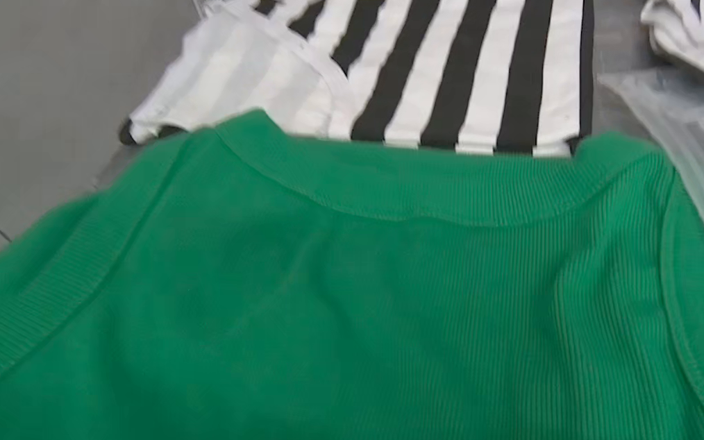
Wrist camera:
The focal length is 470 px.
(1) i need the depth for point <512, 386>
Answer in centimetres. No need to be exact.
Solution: Roughly 14 centimetres from the viewpoint.
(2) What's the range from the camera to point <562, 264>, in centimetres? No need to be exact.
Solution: I'd estimate 16 centimetres.
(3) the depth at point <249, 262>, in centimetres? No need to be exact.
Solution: Estimated at 21 centimetres.
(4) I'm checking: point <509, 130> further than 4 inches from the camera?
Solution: Yes.
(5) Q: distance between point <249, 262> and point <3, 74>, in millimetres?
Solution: Approximately 243 millimetres.
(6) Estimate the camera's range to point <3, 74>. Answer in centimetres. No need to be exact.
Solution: 35 centimetres, roughly.
